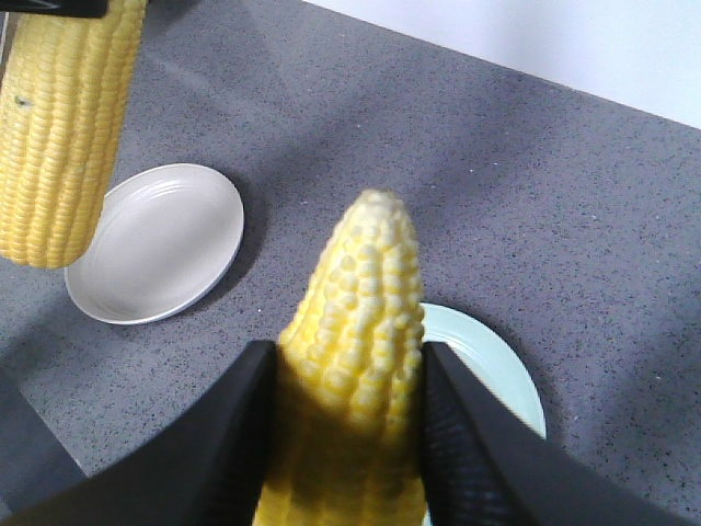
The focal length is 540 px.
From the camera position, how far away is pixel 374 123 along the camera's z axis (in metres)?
0.624

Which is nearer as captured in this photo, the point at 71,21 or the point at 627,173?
the point at 71,21

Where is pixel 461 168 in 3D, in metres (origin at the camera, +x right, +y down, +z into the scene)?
(0.114, -0.079, 0.559)

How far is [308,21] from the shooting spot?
75.8 centimetres

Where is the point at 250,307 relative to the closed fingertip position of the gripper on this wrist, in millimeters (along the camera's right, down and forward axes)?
(-96, 30, 399)

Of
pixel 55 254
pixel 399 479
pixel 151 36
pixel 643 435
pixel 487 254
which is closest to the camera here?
pixel 399 479

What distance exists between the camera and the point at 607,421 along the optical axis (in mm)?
403

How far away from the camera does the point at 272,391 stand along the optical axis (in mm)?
108

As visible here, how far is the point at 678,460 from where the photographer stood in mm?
375

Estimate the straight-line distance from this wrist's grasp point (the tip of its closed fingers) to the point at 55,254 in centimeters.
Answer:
19.1

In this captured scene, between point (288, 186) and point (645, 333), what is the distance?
14.61 inches

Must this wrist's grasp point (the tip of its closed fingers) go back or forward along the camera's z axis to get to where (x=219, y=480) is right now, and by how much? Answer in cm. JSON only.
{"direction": "back", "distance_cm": 5.1}

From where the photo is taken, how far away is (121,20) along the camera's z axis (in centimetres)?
20.9

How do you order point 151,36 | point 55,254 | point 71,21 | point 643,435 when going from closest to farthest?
point 71,21
point 55,254
point 643,435
point 151,36

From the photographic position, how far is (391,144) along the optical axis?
602 millimetres

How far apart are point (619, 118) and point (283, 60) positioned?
0.416 m

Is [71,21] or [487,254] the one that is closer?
[71,21]

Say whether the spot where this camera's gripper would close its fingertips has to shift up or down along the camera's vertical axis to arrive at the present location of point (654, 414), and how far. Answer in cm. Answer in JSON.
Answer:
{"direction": "down", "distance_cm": 9.3}

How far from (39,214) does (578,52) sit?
51.8 cm

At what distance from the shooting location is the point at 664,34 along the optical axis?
0.482 metres

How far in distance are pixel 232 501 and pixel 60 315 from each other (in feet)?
1.862

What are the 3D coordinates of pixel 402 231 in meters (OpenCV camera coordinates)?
(0.010, -0.003, 0.109)

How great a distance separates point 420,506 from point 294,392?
0.113 ft

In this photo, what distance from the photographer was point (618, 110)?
0.555m

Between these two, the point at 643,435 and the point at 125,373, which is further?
the point at 125,373

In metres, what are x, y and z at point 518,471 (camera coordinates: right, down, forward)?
(0.022, 0.030, 0.072)

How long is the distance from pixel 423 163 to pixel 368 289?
1.601ft
